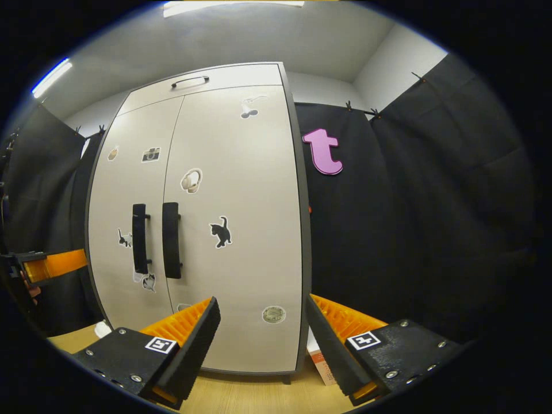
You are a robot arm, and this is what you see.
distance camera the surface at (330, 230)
About 783 mm.
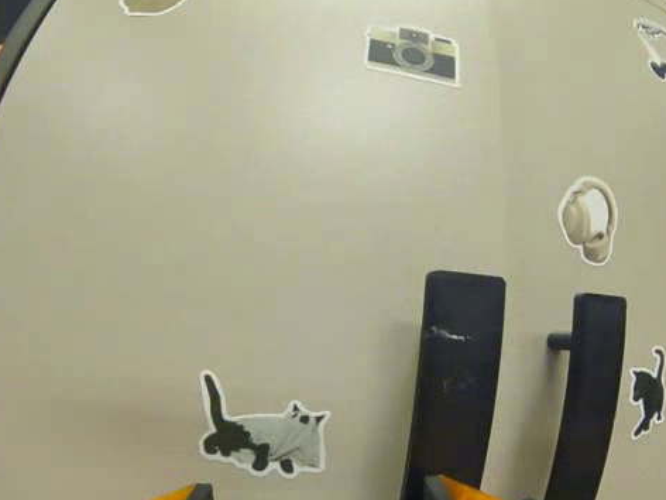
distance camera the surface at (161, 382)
About 170 mm.
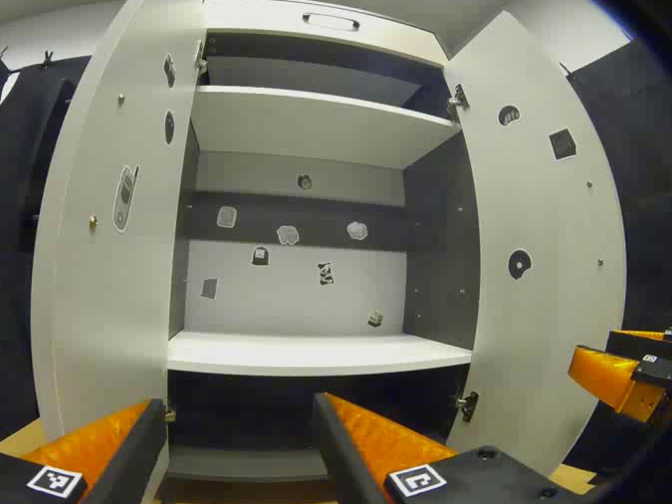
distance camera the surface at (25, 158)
About 606 mm.
